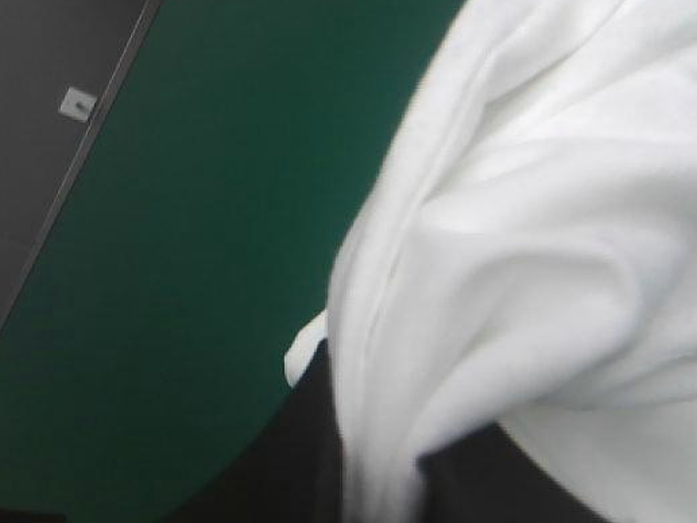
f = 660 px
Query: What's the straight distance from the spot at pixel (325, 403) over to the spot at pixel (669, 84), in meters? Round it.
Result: 0.07
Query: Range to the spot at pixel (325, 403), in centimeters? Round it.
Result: 10
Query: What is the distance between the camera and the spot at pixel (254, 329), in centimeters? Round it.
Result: 43
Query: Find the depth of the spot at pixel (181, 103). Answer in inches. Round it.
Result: 22
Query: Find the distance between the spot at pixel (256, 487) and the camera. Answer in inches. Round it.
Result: 3
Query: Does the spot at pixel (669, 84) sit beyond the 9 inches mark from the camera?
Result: No
